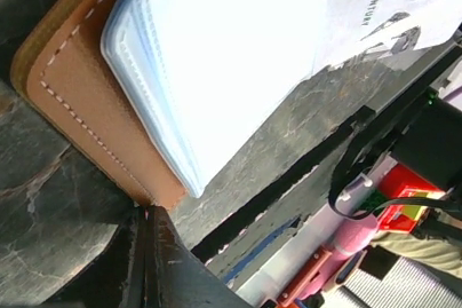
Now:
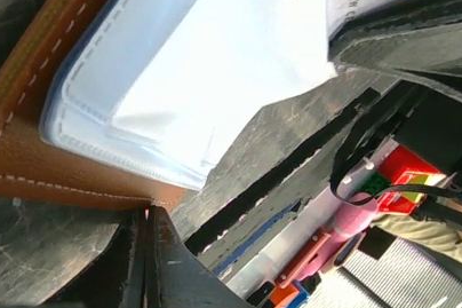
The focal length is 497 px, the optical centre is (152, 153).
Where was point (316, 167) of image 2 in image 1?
[314, 183]
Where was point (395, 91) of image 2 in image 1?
[390, 108]
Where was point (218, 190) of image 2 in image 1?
[218, 204]
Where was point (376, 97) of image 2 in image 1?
[372, 115]
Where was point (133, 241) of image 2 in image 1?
on the gripper
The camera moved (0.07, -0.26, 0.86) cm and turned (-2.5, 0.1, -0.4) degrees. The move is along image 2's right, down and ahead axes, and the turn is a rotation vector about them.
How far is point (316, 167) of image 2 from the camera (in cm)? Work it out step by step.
Match in image 1: (314, 183)
Lens distortion: small
With the camera's turn undone = (314, 183) rotated by (2.5, -0.1, 0.4) degrees = (313, 162)
Shift in y = 162 - 167 = -5 px, too small to triangulate
Estimated depth ~ 33.5 cm
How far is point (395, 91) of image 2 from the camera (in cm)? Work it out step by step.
Match in image 1: (390, 108)
Lens distortion: small
With the camera's turn undone = (390, 108) rotated by (2.5, -0.1, 0.4) degrees = (390, 88)
Shift in x = 390 - 395 = -5 px, too small to triangulate
Estimated depth ~ 37.0 cm
